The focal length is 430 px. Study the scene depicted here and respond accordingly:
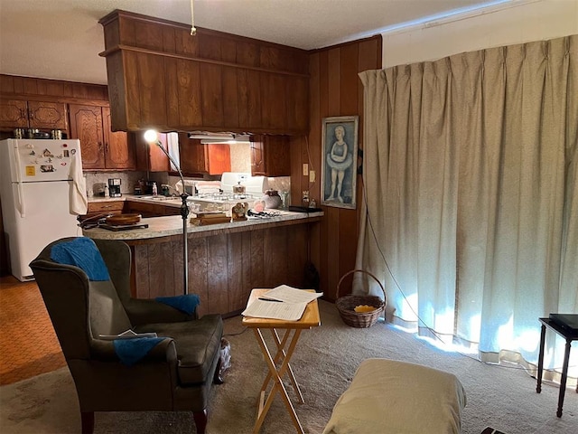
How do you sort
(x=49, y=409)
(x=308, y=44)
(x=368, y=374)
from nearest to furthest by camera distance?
(x=368, y=374), (x=49, y=409), (x=308, y=44)

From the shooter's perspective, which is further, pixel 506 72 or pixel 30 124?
pixel 30 124

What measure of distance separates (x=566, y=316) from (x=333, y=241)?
7.06 feet

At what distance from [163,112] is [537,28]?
8.68ft

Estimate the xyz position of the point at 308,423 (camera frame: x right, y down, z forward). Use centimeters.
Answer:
(11, 113, 236)

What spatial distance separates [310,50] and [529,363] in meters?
3.22

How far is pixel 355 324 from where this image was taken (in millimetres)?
3590

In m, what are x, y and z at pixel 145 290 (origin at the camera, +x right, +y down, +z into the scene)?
(-1.12, 0.58, 3.37)

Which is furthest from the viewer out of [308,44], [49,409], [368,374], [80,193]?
[80,193]

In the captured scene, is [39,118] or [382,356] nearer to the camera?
[382,356]

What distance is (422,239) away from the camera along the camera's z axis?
336 cm

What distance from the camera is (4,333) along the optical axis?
3664 mm

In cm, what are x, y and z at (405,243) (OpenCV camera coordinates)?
(95, 22, 354)

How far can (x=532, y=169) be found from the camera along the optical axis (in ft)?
9.00

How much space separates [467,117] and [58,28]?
10.3ft

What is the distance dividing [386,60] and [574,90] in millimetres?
1481

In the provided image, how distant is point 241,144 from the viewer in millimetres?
5305

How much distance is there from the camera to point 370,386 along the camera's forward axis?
1886mm

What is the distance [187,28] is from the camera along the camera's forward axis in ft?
11.0

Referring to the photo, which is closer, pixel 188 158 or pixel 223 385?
pixel 223 385

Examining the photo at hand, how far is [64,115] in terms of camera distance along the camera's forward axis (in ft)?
18.7

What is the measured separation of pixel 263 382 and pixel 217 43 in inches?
105

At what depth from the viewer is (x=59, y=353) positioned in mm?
3266
